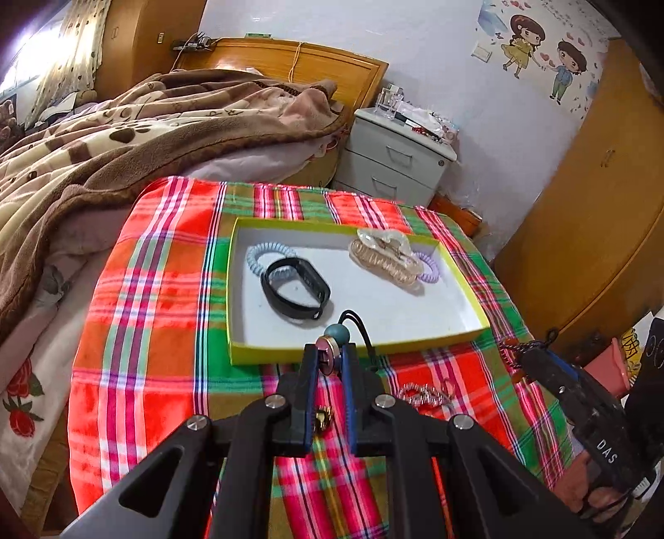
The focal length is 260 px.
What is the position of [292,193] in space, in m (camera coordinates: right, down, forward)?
(-0.060, -0.117, 0.375)

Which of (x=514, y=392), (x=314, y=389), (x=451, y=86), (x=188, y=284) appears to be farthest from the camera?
(x=451, y=86)

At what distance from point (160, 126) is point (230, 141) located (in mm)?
307

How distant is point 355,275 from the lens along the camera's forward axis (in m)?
0.29

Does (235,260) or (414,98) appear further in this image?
(414,98)

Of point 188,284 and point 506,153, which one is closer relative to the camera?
point 188,284

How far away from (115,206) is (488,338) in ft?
1.93

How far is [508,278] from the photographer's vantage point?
1.18 meters

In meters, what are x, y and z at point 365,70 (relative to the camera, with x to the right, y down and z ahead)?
(0.169, -0.992, 0.979)

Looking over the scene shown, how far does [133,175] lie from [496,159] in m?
1.51

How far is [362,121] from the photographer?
2.680 ft

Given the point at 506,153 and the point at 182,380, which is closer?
the point at 182,380

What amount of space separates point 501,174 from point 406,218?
114.2 centimetres

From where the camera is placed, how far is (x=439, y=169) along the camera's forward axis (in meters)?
0.84

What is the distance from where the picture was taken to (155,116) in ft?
2.02

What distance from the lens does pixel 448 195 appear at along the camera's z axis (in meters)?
1.13

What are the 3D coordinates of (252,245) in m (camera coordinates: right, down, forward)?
(-0.088, -0.027, 0.276)

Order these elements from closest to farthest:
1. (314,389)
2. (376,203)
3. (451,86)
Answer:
(314,389)
(376,203)
(451,86)

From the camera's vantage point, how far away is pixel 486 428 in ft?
0.64

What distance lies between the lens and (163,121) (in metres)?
0.56

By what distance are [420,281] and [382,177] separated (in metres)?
0.71

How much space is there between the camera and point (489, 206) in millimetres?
1231

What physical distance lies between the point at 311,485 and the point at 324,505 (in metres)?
0.02
